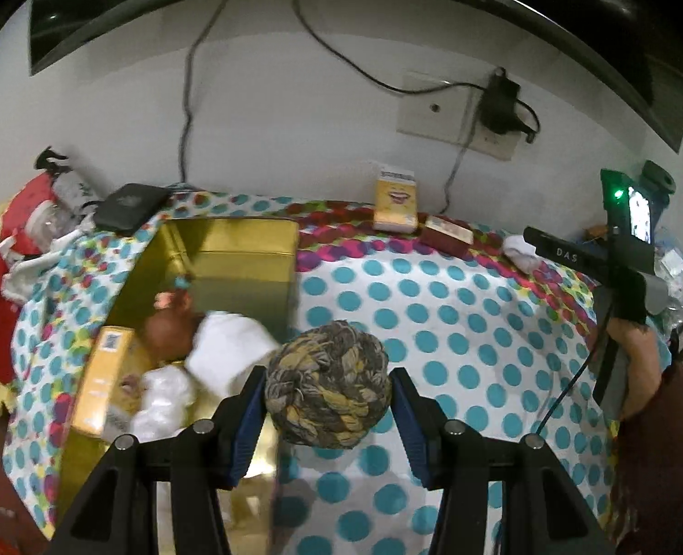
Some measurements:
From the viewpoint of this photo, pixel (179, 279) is 26.2 centimetres away.
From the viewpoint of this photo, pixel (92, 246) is 28.1 centimetres away.
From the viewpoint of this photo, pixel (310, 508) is 14.2 centimetres away.
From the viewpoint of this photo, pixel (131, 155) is 32.7 centimetres away.
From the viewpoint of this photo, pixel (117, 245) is 28.7 centimetres away.
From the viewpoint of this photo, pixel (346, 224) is 35.6 centimetres away.
